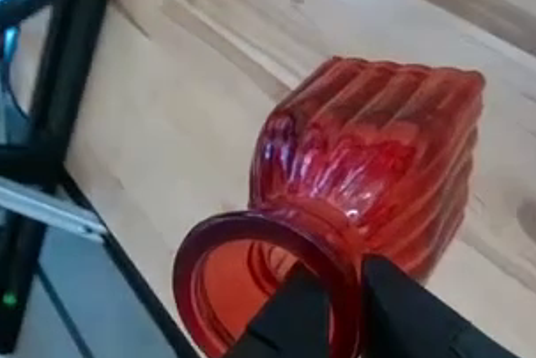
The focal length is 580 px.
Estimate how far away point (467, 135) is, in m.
0.155
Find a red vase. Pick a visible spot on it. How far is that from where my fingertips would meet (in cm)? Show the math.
Where the fingertips would meet: at (344, 281), depth ≈ 10.9 cm
Red vase: at (368, 135), depth ≈ 12.9 cm
Ahead = object depth - fingertip depth = 12.9 - 10.9 = 2.0 cm
Right of the fingertips ≈ 0.7 cm
Down from the fingertips ≈ -2.9 cm
Distance = √(ahead² + right² + down²) = √(2.0² + 0.7² + (-2.9)²) = 3.6 cm
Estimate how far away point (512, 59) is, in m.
0.281
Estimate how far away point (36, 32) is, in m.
0.623
